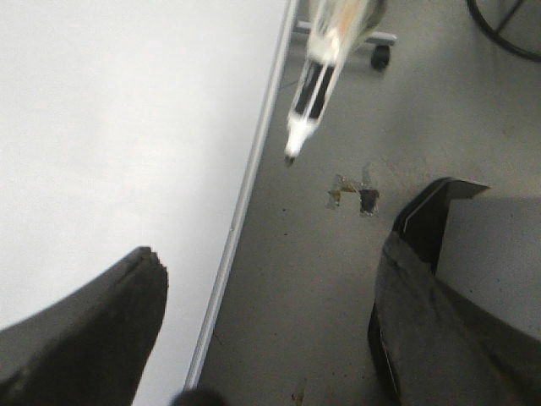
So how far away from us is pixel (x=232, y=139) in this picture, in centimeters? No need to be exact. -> 46 centimetres
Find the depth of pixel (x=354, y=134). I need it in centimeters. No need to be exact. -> 116 centimetres
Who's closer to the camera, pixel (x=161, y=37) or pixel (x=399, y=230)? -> pixel (x=161, y=37)
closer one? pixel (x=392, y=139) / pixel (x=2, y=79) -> pixel (x=2, y=79)
